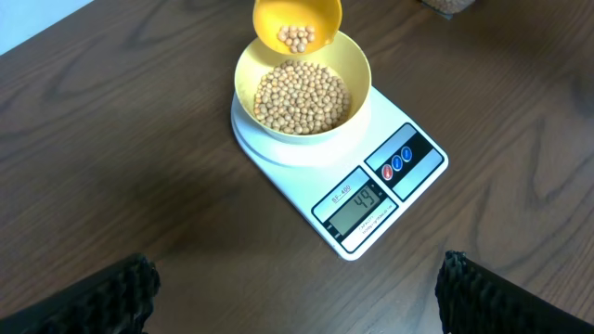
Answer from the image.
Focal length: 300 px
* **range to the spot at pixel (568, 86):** 356 mm
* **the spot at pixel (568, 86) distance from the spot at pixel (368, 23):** 252 mm
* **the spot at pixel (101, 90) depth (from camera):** 357 mm
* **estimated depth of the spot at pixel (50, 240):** 292 mm
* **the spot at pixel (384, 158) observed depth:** 301 mm
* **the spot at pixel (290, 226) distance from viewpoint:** 296 mm
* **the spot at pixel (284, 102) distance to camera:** 291 mm
